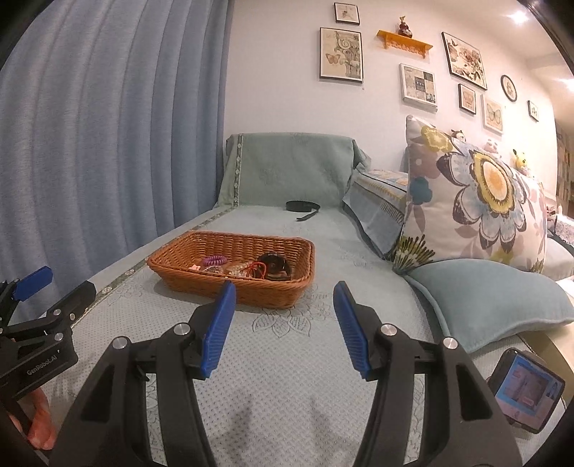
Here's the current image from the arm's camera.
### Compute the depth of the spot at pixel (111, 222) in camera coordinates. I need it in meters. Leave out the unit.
0.525

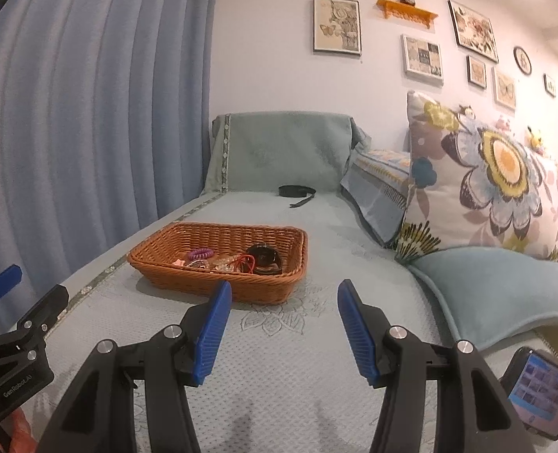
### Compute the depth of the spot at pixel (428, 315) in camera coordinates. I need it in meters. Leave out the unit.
0.314

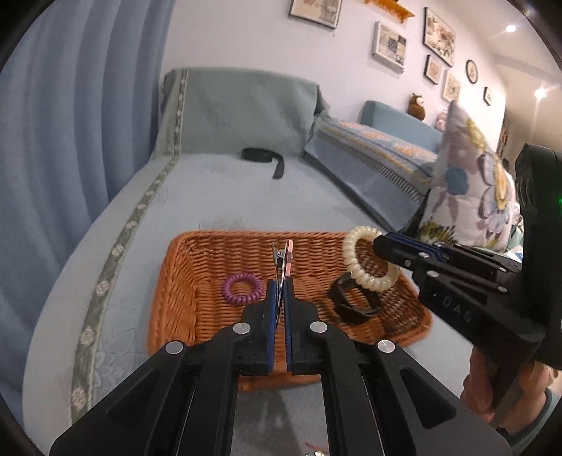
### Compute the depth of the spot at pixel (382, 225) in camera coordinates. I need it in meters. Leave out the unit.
0.552

